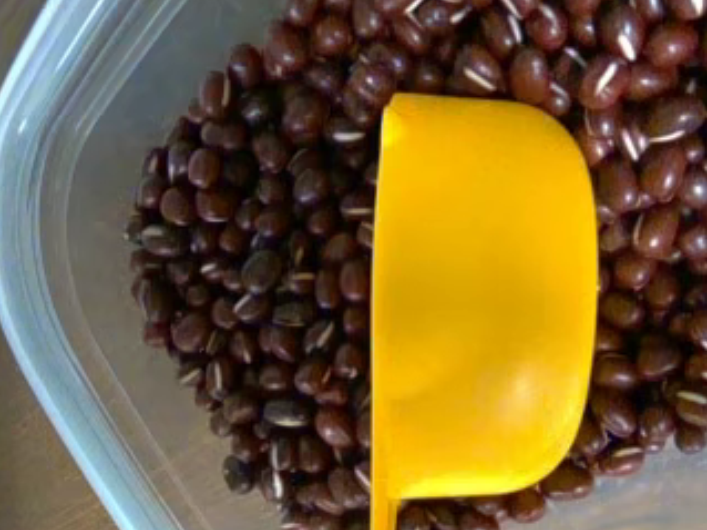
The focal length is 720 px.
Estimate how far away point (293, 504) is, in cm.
13.9
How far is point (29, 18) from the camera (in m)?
0.201
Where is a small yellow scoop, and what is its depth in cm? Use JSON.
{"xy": [486, 231], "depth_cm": 9.8}
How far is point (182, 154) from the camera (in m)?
0.125
